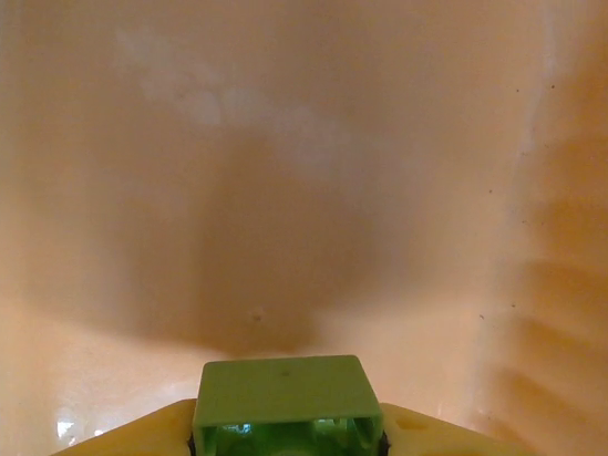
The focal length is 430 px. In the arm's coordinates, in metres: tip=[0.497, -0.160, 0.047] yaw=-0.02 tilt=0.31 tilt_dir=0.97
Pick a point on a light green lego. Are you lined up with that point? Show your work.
Light green lego: pixel (288, 390)
Spot straight below the gripper: (287, 424)
Error right in the picture ≈ -0.001 m
Error up in the picture ≈ 0.013 m
Picture right, in the arm's axes = (cos(yaw), sin(yaw)) = (cos(-0.02), sin(-0.02)) = (1.000, -0.020)
Picture up, in the arm's axes = (-sin(yaw), cos(yaw)) = (0.020, 1.000)
Move = error right · picture right + error up · picture up = -0.001 · (1.000, -0.020) + 0.013 · (0.020, 1.000) = (-0.001, 0.013) m
Goal = tip + move = (0.497, -0.160) + (-0.001, 0.013) = (0.496, -0.147) m
Distance to move = √((-0.001)² + 0.013²) = 0.013 m
Lined up (within 0.02 m)? 0.013 < 0.02, so yes
